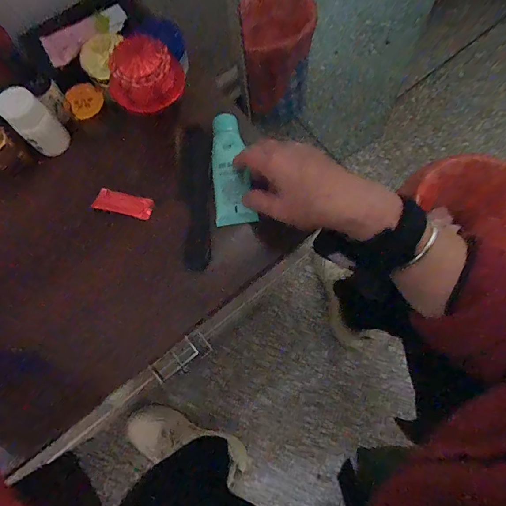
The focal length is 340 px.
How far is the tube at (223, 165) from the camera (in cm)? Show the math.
Edges: (224, 112), (239, 224)
Physical size ~ 12.1 cm
Size in pixels = sqrt((239 - 224)**2 + (224 - 112)**2) = 113 px
Distance from the camera = focal length * physical size / size in pixels = 340 * 12.1 / 113 = 36.4 cm
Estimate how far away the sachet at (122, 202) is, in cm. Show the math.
Edges: (96, 197), (152, 210)
Physical size ~ 6.3 cm
Size in pixels = sqrt((152 - 96)**2 + (210 - 197)**2) = 57 px
Distance from the camera = focal length * physical size / size in pixels = 340 * 6.3 / 57 = 37.6 cm
